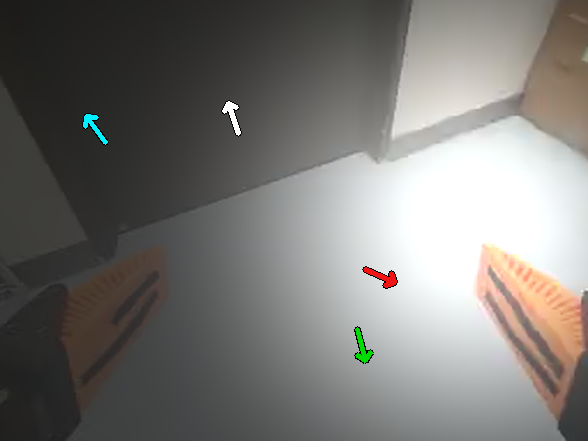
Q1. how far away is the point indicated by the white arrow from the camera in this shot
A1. approximately 113.4 centimetres

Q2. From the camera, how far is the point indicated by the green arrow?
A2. approximately 97.7 centimetres

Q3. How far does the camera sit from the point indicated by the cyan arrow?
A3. approximately 100.0 centimetres

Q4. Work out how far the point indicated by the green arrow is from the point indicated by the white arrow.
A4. approximately 74.7 centimetres

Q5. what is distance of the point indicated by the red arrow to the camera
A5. approximately 110.7 centimetres

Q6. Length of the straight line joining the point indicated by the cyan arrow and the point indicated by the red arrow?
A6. approximately 88.1 centimetres

